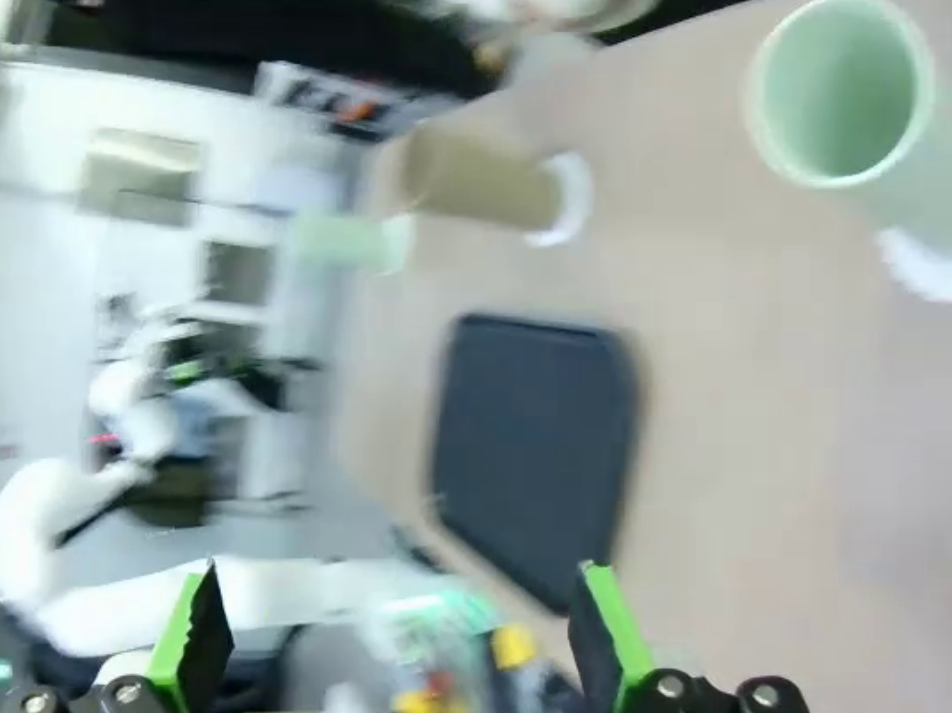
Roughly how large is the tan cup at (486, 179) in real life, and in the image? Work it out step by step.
Real span ≈ 15.5 cm
Edges: (401, 164), (559, 192)
Span in pixels = √((559 - 401)² + (192 - 164)²) = 160 px
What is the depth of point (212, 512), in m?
4.273
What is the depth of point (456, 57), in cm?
227.3
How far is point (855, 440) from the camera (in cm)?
31.4
